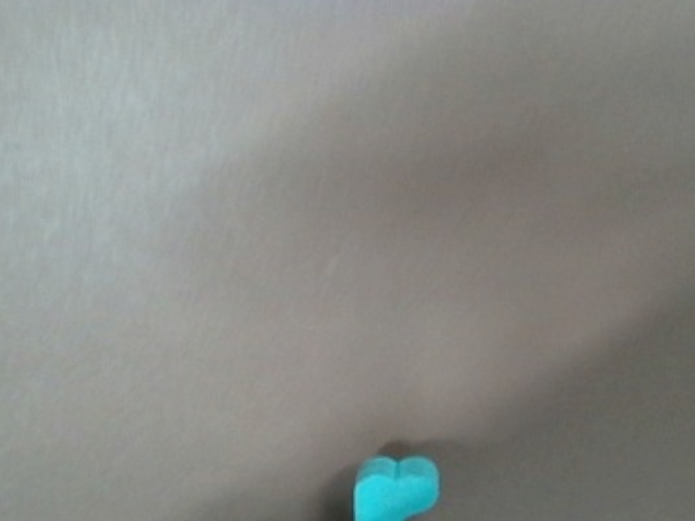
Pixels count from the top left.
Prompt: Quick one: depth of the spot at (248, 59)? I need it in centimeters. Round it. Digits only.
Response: 15

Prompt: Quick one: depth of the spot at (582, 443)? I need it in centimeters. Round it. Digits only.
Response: 16

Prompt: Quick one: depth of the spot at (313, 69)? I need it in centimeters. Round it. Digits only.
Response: 15

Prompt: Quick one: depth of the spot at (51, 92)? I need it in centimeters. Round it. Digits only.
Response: 15

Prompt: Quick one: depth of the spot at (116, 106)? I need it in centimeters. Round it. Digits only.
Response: 15

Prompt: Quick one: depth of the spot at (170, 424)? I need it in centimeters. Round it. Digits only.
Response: 16

